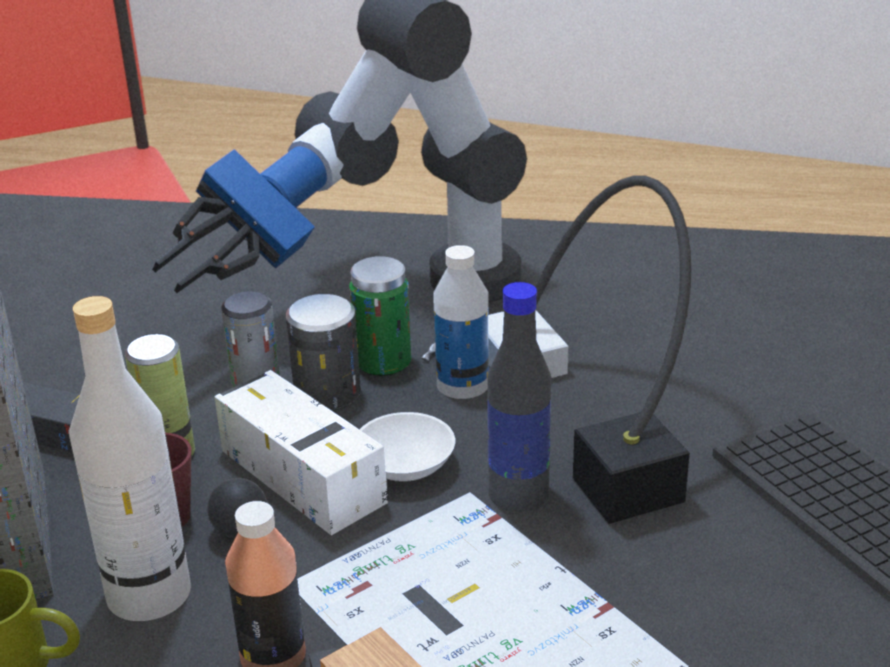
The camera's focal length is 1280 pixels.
Range to the mug located at [27, 626]? [m]
1.05 m.
What's the range from the camera to the spot at pixel [417, 8]? [m]
1.36 m.
Check which of the spot at pixel [781, 198] and the bottle located at [519, 408] is farther from the camera.
The spot at pixel [781, 198].
Give the 3D distance separating the mug located at [27, 626] and the bottle located at [519, 408]. [m]
0.46 m.
